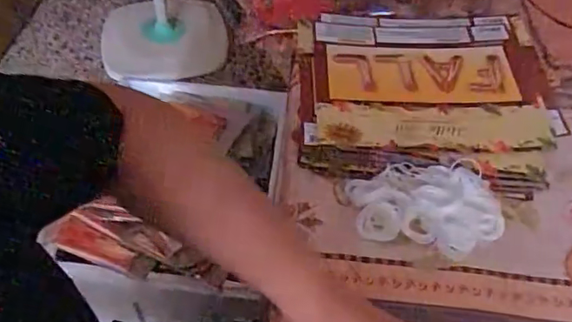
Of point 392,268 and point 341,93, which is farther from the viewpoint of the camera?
point 341,93

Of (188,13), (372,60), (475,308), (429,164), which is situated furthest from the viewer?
(188,13)

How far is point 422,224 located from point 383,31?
8.32 inches

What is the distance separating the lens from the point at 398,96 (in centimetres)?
46.9

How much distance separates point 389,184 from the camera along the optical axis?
425mm

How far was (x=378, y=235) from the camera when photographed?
0.41 metres

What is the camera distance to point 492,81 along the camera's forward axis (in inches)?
18.77

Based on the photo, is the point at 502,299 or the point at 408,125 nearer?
the point at 502,299

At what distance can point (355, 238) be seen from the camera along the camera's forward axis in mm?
409

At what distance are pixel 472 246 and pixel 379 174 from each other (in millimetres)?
91

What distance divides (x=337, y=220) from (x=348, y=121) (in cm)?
8.7

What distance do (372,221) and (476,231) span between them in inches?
3.07

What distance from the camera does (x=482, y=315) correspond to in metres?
0.38

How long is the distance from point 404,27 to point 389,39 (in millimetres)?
28

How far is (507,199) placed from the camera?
42.4cm

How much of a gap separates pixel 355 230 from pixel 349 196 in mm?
31

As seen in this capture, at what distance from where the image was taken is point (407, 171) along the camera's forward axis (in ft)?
1.41

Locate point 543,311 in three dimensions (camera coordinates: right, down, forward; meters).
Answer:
(0.185, 0.108, 0.379)

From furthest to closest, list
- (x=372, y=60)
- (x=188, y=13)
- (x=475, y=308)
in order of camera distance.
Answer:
(x=188, y=13) → (x=372, y=60) → (x=475, y=308)

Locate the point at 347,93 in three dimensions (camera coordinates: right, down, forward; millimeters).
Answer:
(54, -59, 465)

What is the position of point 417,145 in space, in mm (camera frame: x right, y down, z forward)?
(109, -13, 437)

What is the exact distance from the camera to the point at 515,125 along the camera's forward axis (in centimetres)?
44.7
